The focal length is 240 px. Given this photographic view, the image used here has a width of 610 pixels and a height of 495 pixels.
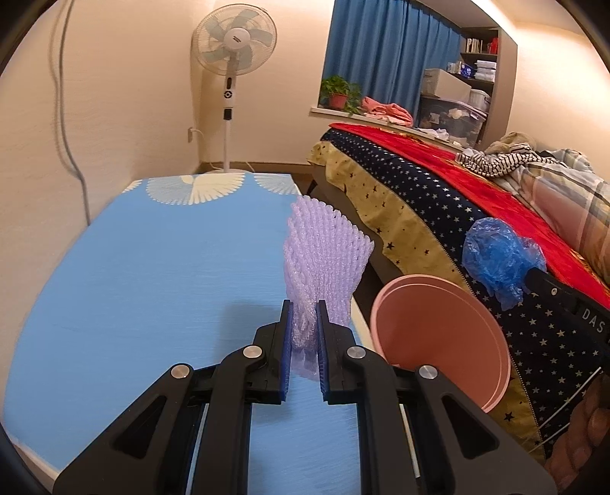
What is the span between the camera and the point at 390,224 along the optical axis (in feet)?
1.873

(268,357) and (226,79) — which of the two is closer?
(268,357)

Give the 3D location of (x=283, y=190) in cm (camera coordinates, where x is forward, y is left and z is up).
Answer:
(53.5, 5.2, 13.7)

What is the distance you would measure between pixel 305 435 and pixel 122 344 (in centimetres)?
20.7

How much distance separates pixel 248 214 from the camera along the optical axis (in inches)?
17.16

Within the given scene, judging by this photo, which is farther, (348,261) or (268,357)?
(348,261)

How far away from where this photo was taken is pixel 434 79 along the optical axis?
5.403 ft

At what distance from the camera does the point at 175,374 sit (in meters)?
0.060

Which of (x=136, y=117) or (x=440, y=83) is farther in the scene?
(x=440, y=83)

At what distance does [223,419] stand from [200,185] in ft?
1.841

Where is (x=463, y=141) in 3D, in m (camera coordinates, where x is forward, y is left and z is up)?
(1.779, -1.581, 1.080)

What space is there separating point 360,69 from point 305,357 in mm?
2493

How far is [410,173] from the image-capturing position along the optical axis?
0.513 meters

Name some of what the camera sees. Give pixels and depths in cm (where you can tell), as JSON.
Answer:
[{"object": "blue counter", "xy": [152, 286], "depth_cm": 25.8}, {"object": "purple foam net", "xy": [324, 259]}]

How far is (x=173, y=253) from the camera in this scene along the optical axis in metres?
0.316

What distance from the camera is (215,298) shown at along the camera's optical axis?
10.48 inches

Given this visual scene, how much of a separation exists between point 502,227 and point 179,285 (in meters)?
0.349

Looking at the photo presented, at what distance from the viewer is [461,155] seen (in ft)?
2.578
